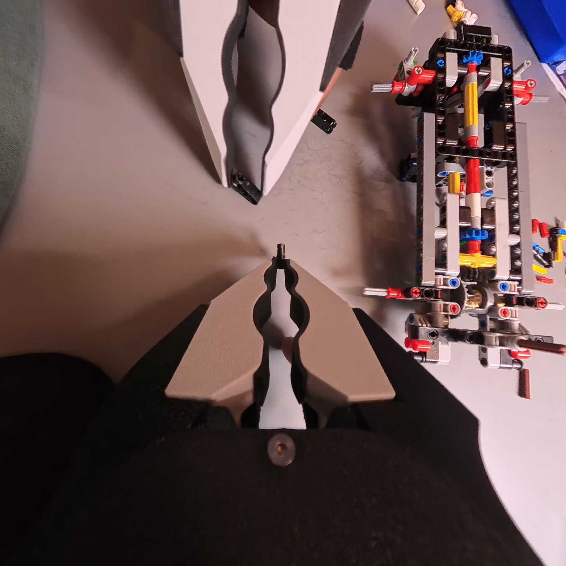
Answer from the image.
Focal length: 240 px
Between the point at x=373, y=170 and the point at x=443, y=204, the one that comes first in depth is the point at x=443, y=204.
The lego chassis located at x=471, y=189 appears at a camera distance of 15.6 centimetres.
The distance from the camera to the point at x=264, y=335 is 15.4 centimetres.
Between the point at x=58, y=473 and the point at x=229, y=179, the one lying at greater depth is the point at x=229, y=179.
